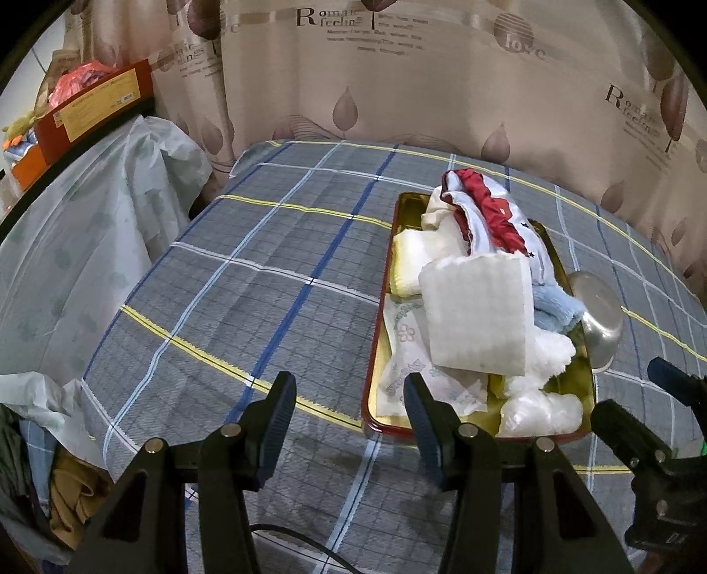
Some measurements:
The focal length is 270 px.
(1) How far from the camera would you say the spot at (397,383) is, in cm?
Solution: 18.8 cm
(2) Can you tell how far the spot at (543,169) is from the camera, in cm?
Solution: 35.9 cm
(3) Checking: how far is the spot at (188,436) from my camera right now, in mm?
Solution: 171 mm
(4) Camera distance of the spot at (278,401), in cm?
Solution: 9.4 cm
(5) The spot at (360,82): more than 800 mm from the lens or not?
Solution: no
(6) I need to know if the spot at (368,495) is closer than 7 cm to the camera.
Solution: no
